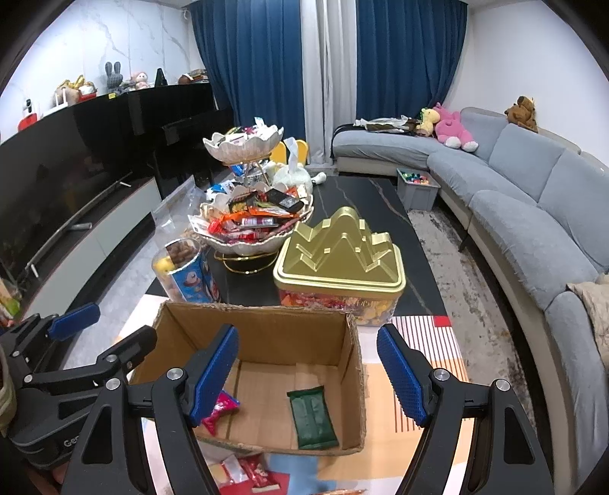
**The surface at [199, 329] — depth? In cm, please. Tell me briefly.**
Maybe 28.7 centimetres.

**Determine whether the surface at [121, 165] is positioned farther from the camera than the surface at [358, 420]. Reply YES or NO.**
YES

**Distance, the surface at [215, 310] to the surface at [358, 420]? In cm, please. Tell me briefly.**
~19.4 centimetres

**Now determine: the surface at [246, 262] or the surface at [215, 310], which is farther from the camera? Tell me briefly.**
The surface at [246, 262] lies farther out.

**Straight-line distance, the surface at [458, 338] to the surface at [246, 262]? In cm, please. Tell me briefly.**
That's roughly 83.9 centimetres.

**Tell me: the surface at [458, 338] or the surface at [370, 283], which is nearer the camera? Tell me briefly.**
That's the surface at [370, 283].

